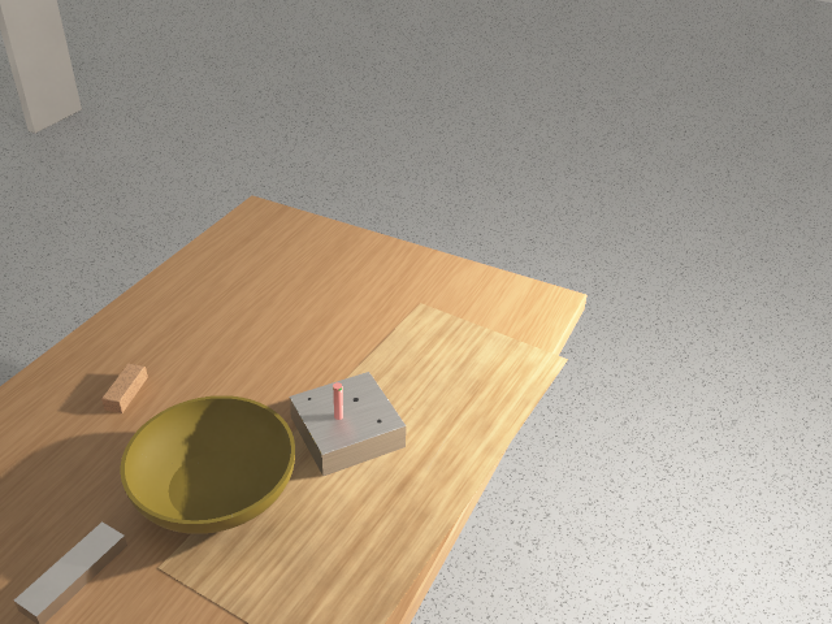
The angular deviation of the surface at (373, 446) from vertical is 0 degrees.
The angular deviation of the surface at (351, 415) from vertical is 90 degrees.
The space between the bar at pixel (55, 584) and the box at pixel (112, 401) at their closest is 6.6in.
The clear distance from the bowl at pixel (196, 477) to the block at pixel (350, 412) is 0.9in.
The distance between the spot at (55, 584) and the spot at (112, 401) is 9.4in.
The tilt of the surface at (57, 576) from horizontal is 0 degrees.
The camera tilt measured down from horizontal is 38 degrees.
